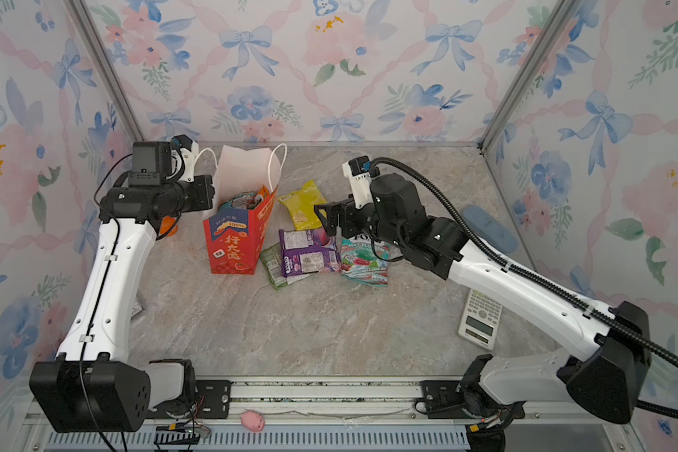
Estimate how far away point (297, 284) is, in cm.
92.1
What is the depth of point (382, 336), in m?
0.84
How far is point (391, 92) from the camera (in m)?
1.11
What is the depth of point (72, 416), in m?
0.40
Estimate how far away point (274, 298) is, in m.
0.90
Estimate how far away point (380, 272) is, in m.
0.91
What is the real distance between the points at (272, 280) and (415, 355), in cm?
37.3
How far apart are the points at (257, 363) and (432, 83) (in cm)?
91.7
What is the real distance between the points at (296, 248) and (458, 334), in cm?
43.1
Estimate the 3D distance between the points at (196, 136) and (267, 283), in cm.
59.8
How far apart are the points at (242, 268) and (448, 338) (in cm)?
51.9
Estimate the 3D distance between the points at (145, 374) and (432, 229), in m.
0.44
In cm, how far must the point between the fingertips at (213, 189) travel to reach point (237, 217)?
8.2
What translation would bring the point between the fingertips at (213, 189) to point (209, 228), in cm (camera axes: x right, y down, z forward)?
0.2, 7.8, -4.0
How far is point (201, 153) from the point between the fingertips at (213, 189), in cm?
9.8
